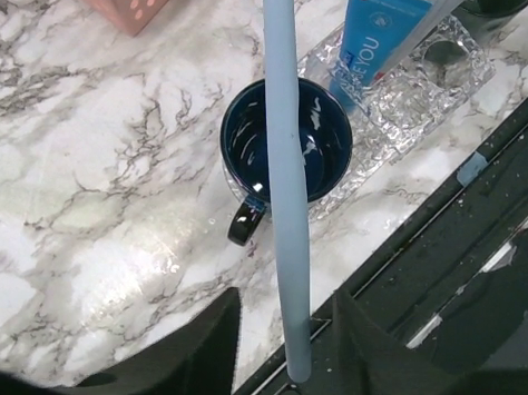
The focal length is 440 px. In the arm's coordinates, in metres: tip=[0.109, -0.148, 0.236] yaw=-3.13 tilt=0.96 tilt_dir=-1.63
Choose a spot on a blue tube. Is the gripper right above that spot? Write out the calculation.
Blue tube: pixel (383, 15)
Spot straight below the gripper: (286, 297)
Gap right in the picture: about 0.060 m
Gap up in the picture: about 0.159 m
Picture right, in the arm's axes = (cos(yaw), sin(yaw)) = (cos(-3.13), sin(-3.13)) = (-1.000, -0.012)
Picture up, in the arm's axes = (-sin(yaw), cos(yaw)) = (0.012, -1.000)
Move = gap right * picture right + gap up * picture up = 0.060 * (-1.000, -0.012) + 0.159 * (0.012, -1.000) = (-0.058, -0.160) m
Goal = tip + move = (0.109, -0.148) + (-0.058, -0.160) = (0.051, -0.308) m
Distance to move = sqrt((-0.058)^2 + (-0.160)^2) = 0.170 m
Lined up (within 0.02 m)? 0.170 >= 0.02, so no
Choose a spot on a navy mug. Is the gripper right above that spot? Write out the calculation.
Navy mug: pixel (323, 125)
Spot straight below the gripper: (286, 297)
Gap right in the picture: about 0.037 m
Gap up in the picture: about 0.122 m
Picture right, in the arm's axes = (cos(yaw), sin(yaw)) = (cos(-3.13), sin(-3.13)) = (-1.000, -0.012)
Picture up, in the arm's axes = (-sin(yaw), cos(yaw)) = (0.012, -1.000)
Move = gap right * picture right + gap up * picture up = 0.037 * (-1.000, -0.012) + 0.122 * (0.012, -1.000) = (-0.036, -0.122) m
Goal = tip + move = (0.109, -0.148) + (-0.036, -0.122) = (0.073, -0.270) m
Distance to move = sqrt((-0.036)^2 + (-0.122)^2) = 0.127 m
Lined up (within 0.02 m)? 0.127 >= 0.02, so no
